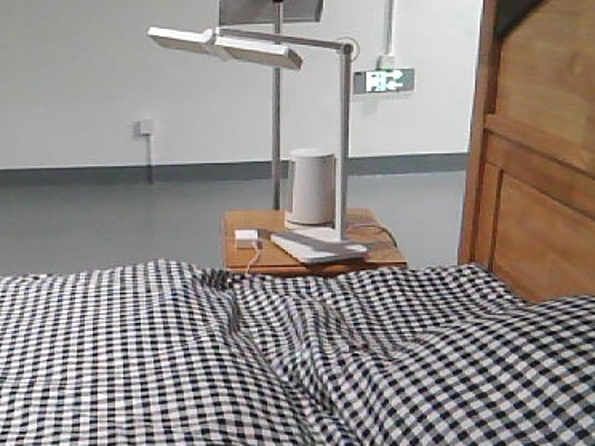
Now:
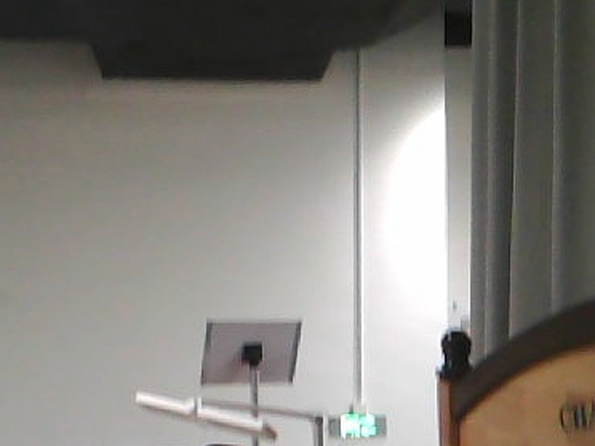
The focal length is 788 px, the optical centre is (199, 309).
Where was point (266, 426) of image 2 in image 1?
[290, 51]
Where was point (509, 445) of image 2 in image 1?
[557, 56]
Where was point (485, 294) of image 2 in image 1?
out of view
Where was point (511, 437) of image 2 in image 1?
[560, 46]
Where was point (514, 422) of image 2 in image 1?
[566, 29]
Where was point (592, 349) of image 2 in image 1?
out of view
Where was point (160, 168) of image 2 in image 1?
out of view
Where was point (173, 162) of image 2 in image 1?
out of view
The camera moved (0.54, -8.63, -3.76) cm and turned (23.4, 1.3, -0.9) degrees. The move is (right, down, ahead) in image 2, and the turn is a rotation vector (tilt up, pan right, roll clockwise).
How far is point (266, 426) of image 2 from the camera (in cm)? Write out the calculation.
In image 1: (290, 51)
Lens distortion: small
With the camera's turn undone = (290, 51) rotated by (-23.4, -1.3, 0.9) degrees = (269, 383)
Shift in y = 383 - 426 = -43 px
Pixels from centre = 383 - 309 = 74 px
Depth = (focal length × move down - pixels from centre × move ahead) / shift = (788 × (-8.63) - 74 × (-3.76)) / (-43) = (-6800.44 - (-278.24)) / (-43) = -6522.2 / (-43) = 151.7 cm
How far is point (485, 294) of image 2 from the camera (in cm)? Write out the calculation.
In image 1: out of view, so can't triangulate
Estimated depth ≈ 157.9 cm
